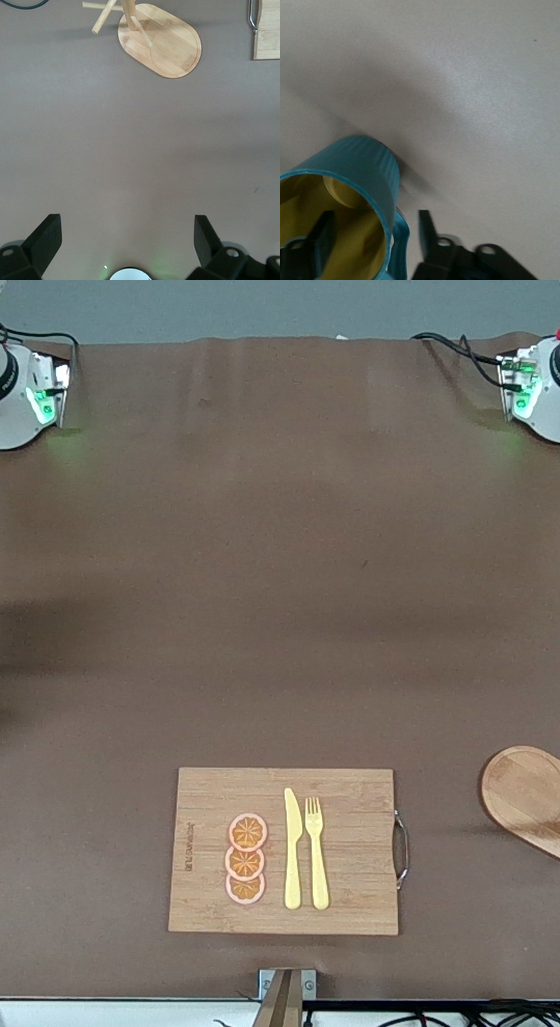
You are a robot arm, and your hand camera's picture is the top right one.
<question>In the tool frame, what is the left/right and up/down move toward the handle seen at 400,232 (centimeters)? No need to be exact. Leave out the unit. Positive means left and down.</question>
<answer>[-2, +3]</answer>
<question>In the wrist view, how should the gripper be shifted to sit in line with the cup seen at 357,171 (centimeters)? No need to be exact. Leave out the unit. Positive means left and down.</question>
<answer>[+1, -4]</answer>
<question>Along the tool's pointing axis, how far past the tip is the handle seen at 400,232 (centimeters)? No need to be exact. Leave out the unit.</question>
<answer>4</answer>
